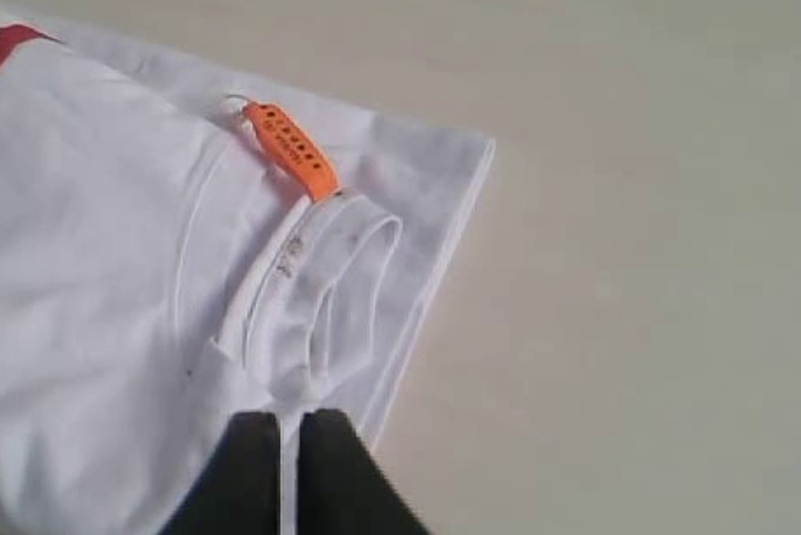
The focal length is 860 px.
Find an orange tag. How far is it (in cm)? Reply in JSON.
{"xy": [283, 141], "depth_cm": 35.9}
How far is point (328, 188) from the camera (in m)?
0.353
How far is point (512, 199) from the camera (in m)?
0.367
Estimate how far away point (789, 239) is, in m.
0.347
